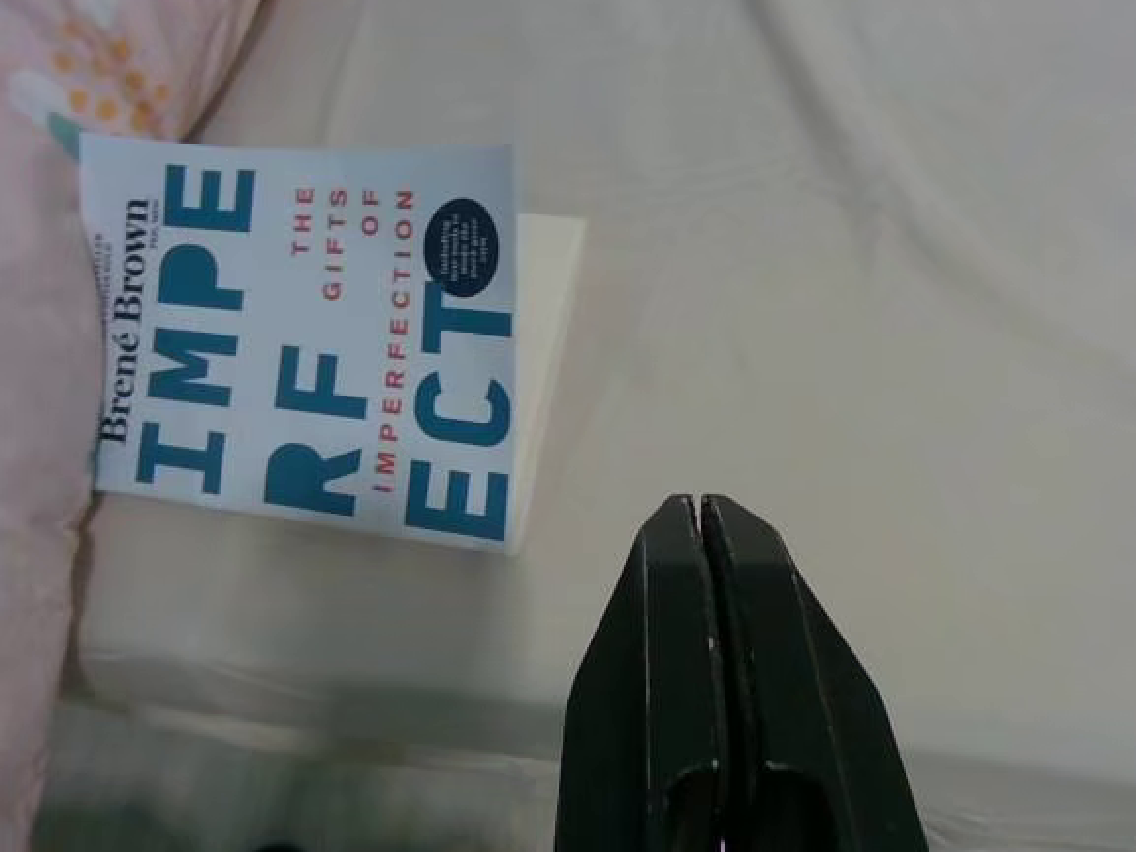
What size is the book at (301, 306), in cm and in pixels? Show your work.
Physical size: about 14.8 cm
Opposite edges: (296, 519), (306, 151)
Apparent size = sqrt((306 - 296)^2 + (519 - 151)^2) = 368 px
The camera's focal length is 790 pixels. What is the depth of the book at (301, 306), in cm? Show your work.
Depth = focal length * physical size / apparent size = 790 * 14.8 / 368 = 31.8 cm
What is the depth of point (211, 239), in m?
0.326
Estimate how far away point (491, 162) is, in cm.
28.3
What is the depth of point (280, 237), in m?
0.320
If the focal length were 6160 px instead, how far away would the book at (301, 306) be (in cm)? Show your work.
Depth = focal length * physical size / apparent size = 6160 * 14.8 / 368 = 247.7 cm
